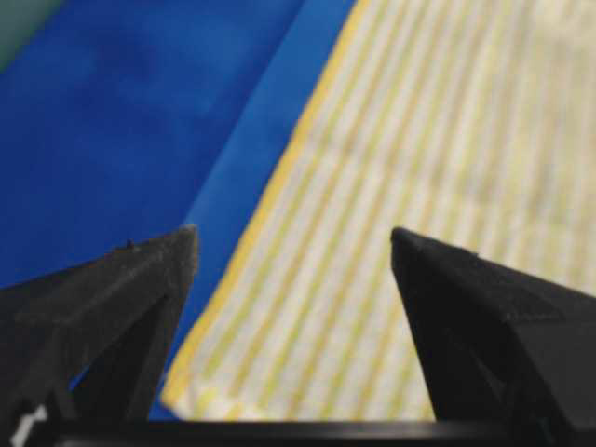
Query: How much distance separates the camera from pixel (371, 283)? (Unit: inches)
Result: roughly 11.2in
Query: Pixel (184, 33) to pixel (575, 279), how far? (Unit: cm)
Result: roughly 26.8cm
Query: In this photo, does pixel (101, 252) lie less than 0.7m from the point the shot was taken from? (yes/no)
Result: yes
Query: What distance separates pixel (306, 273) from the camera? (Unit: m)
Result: roughly 0.288m
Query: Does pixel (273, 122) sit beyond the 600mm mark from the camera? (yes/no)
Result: no
